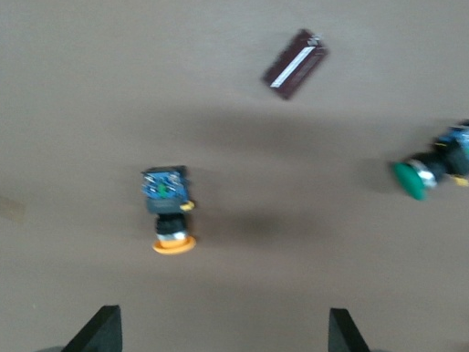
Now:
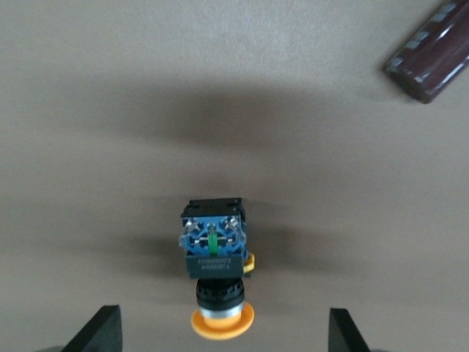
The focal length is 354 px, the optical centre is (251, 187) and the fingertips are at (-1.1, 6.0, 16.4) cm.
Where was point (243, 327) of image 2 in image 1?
[187, 247]
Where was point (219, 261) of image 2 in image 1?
[166, 201]
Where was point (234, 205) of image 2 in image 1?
[177, 168]
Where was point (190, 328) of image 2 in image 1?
[154, 254]
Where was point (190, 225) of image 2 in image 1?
[146, 178]
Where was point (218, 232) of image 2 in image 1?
[164, 183]
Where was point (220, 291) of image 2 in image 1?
[168, 222]
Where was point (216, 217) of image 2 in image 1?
[162, 173]
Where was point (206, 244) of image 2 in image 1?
[157, 191]
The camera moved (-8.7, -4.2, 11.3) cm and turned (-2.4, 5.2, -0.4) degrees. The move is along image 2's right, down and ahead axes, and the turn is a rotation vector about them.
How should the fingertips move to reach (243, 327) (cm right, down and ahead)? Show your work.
Same point in image 1: (187, 247)
Lens distortion: small
Corrected for the turn = (187, 247) rotated by (2.4, -5.2, 0.4) degrees = (153, 232)
Parallax in y = 232 - 327 = -95 px
Pixels from centre = 232 - 187 = 45 px
Depth = (focal length · move down - pixels from centre · move ahead) / parallax = (354 · (-4.2) - 45 · 11.3) / (-95) = (-1486.8 - 508.5) / (-95) = -1995.3 / (-95) = 21.0 cm
Right of the camera = (x - centre x) · depth / focal length = (243 - 251) · 21.0 / 354 = -0.5 cm
Down from the camera = (y - centre y) · depth / focal length = (327 - 187) · 21.0 / 354 = 8.3 cm
Offset = (right, down, depth) - fingertips = (-0.5, 8.3, 21.0) - (-1.1, 6.0, 16.4) = (0.6, 2.3, 4.6) cm
Between the fingers? no
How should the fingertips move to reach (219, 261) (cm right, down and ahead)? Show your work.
Same point in image 1: (166, 201)
Lens distortion: small
Corrected for the turn = (166, 201) rotated by (2.4, -5.2, 0.4) degrees = (131, 186)
Parallax in x = 131 - 219 = -88 px
Pixels from centre = 131 - 251 = -120 px
Depth = (focal length · move right - pixels from centre · move ahead) / parallax = (354 · (-8.7) - (-120) · 11.3) / (-88) = (-3079.8 - (-1356)) / (-88) = -1723.8 / (-88) = 19.6 cm
Right of the camera = (x - centre x) · depth / focal length = (219 - 251) · 19.6 / 354 = -1.8 cm
Down from the camera = (y - centre y) · depth / focal length = (261 - 187) · 19.6 / 354 = 4.1 cm
Offset = (right, down, depth) - fingertips = (-1.8, 4.1, 19.6) - (-1.1, 6.0, 16.4) = (-0.7, -1.9, 3.2) cm
Between the fingers? no
